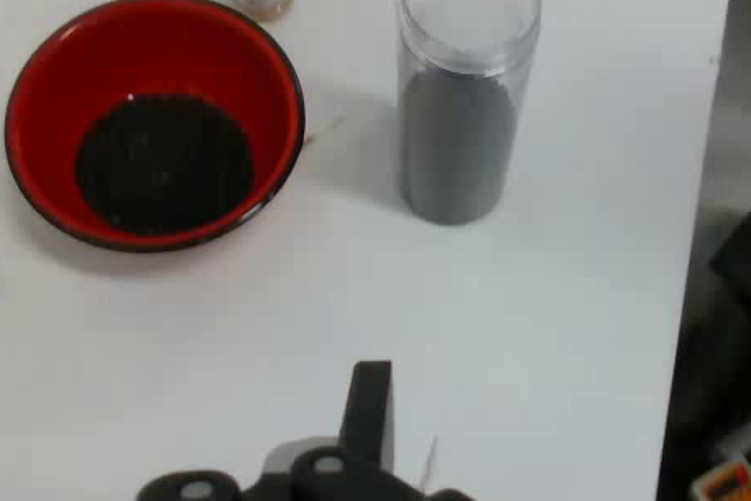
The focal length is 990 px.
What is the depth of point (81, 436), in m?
0.534
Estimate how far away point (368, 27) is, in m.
0.637
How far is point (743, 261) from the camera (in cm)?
120.5
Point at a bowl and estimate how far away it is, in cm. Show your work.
Position in the image: (268, 73)
Endpoints: (4, 123), (304, 123)
Size in the image = 304 - 4 = 300 px
Physical size ~ 15.4 cm
Distance from the camera = focal length * physical size / size in the image = 990 * 15.4 / 300 = 50.8 cm
